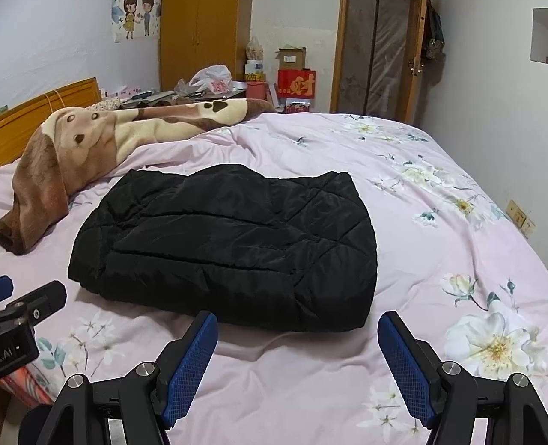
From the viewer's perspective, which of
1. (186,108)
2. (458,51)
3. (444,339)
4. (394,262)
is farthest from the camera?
(458,51)

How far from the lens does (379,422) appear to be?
21.7cm

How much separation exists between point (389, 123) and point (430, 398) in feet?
4.51

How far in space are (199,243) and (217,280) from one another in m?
0.06

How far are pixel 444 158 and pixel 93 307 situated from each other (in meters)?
1.07

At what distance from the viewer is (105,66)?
1.38 meters

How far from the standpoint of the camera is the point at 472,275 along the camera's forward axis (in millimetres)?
378

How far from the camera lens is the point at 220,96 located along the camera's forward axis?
1.84 m

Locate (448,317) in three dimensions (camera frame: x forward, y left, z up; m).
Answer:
(0.323, -0.267, -0.142)

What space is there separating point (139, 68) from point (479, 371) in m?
2.64

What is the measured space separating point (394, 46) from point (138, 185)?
10.280 feet

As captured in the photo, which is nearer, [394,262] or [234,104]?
[394,262]

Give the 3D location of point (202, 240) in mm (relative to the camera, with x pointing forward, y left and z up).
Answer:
(338, 94, -22)

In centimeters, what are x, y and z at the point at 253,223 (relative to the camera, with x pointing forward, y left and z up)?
(36.2, 2.8, -0.2)

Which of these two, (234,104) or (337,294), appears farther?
(234,104)

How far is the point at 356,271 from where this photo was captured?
298mm

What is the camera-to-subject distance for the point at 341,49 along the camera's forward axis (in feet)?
7.43

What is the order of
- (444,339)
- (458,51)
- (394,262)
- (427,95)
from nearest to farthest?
(444,339), (394,262), (458,51), (427,95)

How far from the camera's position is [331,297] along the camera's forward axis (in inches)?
11.23

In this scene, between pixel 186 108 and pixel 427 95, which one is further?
pixel 427 95

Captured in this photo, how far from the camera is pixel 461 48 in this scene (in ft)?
4.49

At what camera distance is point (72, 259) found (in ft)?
1.16

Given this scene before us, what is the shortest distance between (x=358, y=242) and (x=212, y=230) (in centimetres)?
19.3
